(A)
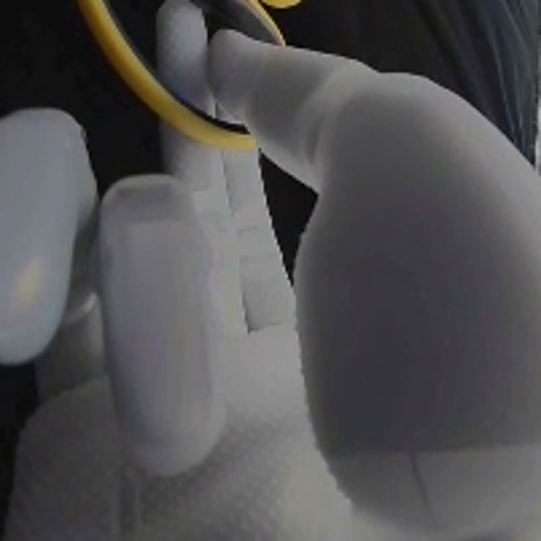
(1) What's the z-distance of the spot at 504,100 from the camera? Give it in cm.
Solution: 115.5 centimeters
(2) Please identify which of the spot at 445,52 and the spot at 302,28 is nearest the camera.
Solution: the spot at 302,28
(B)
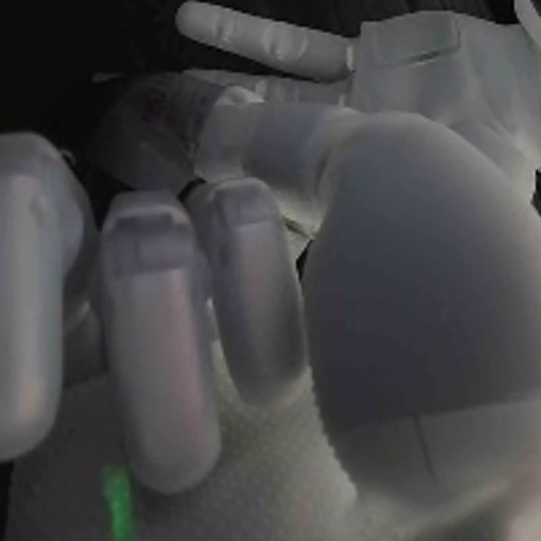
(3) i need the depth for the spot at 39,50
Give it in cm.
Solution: 44.4 centimeters
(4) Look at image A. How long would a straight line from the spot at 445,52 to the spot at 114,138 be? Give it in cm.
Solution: 94.6 centimeters
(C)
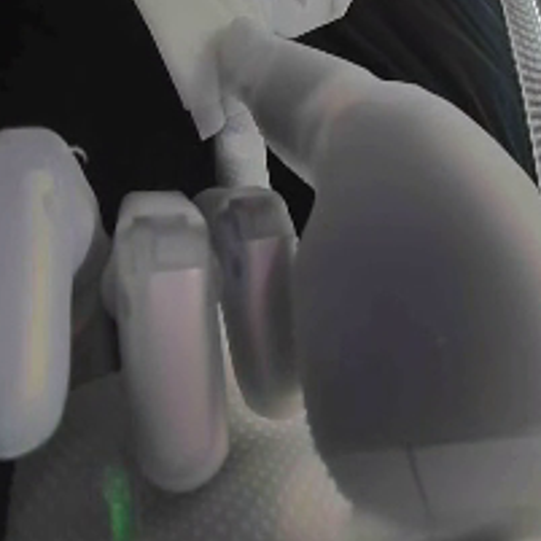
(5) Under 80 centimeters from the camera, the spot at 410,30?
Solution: no
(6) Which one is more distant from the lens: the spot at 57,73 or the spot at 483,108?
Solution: the spot at 483,108
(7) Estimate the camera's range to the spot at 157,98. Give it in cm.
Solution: 65.2 centimeters
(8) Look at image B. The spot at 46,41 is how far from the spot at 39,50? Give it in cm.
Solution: 1.7 centimeters
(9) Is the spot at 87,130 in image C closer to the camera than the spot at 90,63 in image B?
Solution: no
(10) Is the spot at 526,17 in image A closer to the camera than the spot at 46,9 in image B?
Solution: no
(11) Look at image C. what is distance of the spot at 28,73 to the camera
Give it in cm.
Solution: 53.3 centimeters
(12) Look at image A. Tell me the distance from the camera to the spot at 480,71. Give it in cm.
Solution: 103.7 centimeters
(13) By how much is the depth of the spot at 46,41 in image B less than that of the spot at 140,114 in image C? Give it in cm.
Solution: 18.1 centimeters
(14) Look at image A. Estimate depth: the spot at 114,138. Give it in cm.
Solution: 47.5 centimeters
